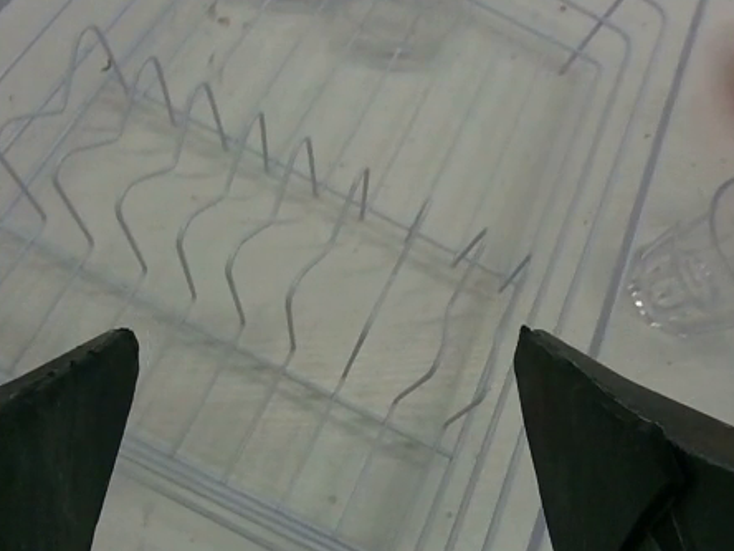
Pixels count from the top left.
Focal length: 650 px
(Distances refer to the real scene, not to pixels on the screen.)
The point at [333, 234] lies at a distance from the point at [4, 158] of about 194mm.
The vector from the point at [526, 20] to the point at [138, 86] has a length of 288mm.
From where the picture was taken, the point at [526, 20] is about 486mm away.
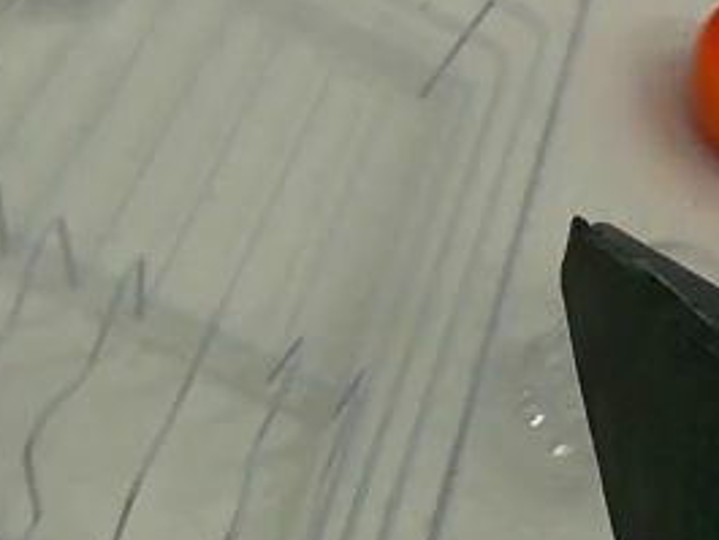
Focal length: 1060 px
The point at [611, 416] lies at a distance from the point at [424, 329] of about 379mm.
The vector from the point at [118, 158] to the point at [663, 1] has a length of 372mm.
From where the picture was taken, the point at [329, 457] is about 471mm away.
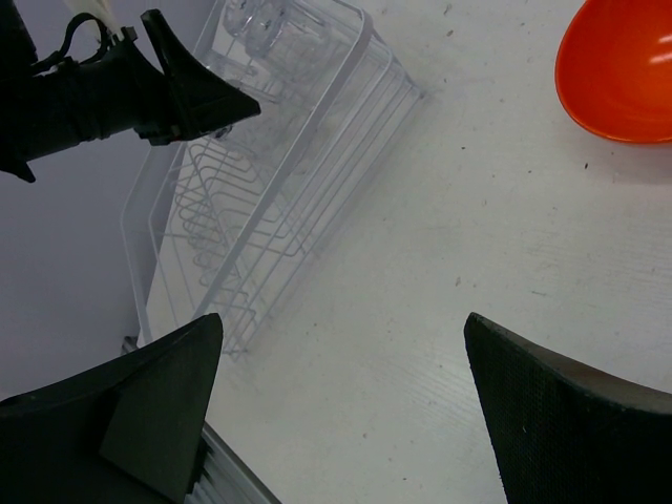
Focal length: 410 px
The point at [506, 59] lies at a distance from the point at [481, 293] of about 189mm.
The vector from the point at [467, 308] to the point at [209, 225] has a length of 458mm.
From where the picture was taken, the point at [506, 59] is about 328mm away.
